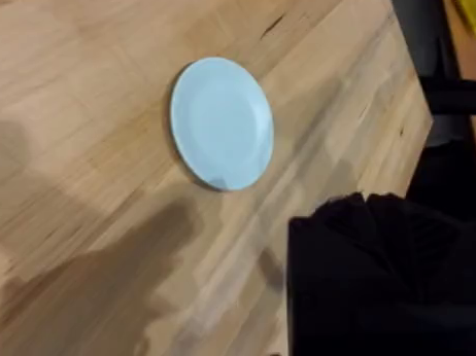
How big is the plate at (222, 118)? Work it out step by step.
True span ≈ 11.4 cm
Opposite edges: (222, 58), (222, 189)
Span in pixels = 189 - 58 = 131 px
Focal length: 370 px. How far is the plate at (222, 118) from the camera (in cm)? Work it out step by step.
Depth = focal length · true span / span in pixels = 370 · 11.4 / 131 = 32.2 cm
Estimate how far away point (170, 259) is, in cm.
27.6
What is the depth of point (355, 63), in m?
0.530
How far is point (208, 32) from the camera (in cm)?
32.7
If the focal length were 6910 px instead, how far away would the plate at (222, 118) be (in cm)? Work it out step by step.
Depth = focal length · true span / span in pixels = 6910 · 11.4 / 131 = 601.3 cm
